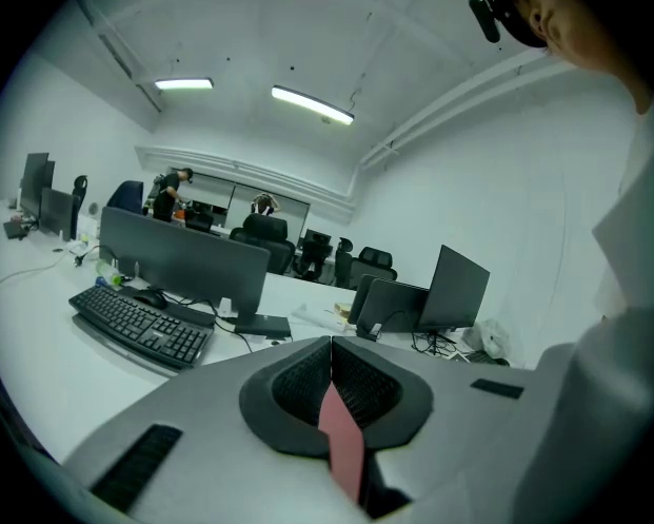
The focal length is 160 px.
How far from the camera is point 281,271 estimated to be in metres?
1.201

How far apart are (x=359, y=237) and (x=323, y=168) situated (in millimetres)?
1627

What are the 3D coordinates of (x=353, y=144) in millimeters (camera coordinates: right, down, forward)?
(542, -2442, 2849)

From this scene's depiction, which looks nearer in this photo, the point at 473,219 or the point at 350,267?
the point at 473,219

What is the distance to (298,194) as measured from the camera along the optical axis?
3.240 m

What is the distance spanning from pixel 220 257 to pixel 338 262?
5.729ft

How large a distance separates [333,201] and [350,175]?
68.2cm

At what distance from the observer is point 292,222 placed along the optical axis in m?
3.531

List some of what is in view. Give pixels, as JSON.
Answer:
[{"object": "keyboard", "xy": [138, 325]}]

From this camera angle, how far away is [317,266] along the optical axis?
9.395 ft

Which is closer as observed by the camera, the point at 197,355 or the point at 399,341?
the point at 197,355

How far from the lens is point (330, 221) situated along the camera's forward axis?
361.7cm

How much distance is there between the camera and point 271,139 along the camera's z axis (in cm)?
266.8

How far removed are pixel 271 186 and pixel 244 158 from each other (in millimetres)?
779

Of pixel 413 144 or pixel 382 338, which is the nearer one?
pixel 382 338

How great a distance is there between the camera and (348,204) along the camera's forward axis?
3356 millimetres

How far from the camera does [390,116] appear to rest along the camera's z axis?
1.917 m

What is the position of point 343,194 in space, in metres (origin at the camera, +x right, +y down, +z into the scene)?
(0.325, -1.311, 2.936)
